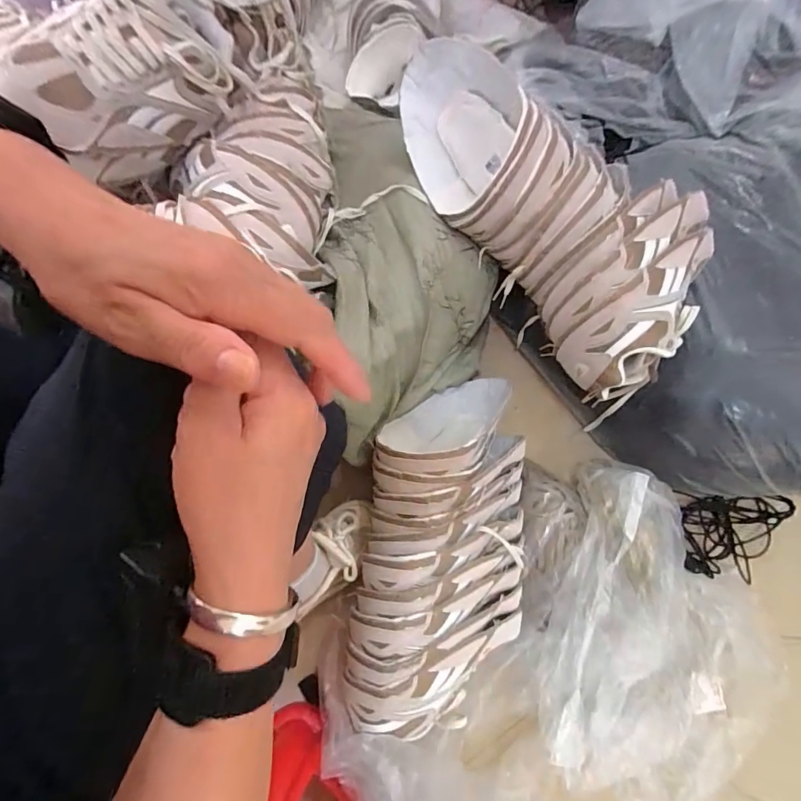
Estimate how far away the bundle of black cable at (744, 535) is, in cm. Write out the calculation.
Endpoints: (680, 512), (795, 512)
Actual span ≈ 16.9 cm
Span in the image = 795 − 680 = 115 px
Focal length ≈ 440 px
Depth = focal length × actual span ÷ span in the image = 440 × 16.9 ÷ 115 = 64.7 cm
